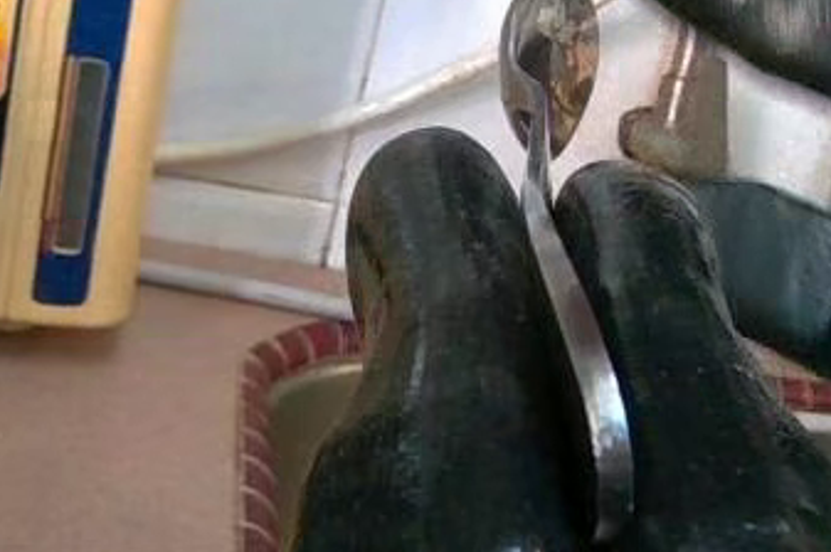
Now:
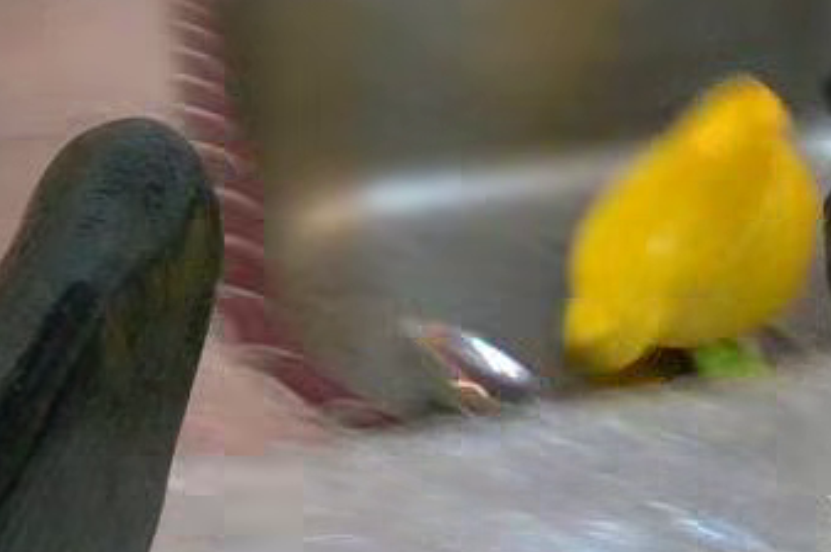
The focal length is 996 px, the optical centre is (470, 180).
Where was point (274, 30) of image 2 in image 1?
[311, 445]
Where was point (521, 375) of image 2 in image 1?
out of view
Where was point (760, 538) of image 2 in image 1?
out of view
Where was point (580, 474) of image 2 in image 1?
out of view
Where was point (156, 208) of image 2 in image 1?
on the gripper
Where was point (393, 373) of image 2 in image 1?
out of view
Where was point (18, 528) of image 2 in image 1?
on the gripper
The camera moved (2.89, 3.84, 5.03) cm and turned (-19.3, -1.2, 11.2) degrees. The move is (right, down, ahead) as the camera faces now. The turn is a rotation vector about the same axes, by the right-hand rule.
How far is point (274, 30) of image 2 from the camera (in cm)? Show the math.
Match in image 1: (311, 445)
Lens distortion: small
Without the rotation = (311, 445) rotated by (19.3, 1.2, -11.2) degrees = (358, 128)
Parallax in y = 128 − 30 = 98 px
Pixels from centre = 128 − 180 = -52 px
Depth = (focal length × move down − pixels from centre × move ahead) ÷ parallax = (996 × 3.84 − (-52) × 5.03) ÷ 98 = (3824.64 − (-261.56)) ÷ 98 = 4086.2 ÷ 98 = 41.7 cm
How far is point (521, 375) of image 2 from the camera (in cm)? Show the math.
Match in image 1: out of view, so can't triangulate
Depth ≈ 40.5 cm
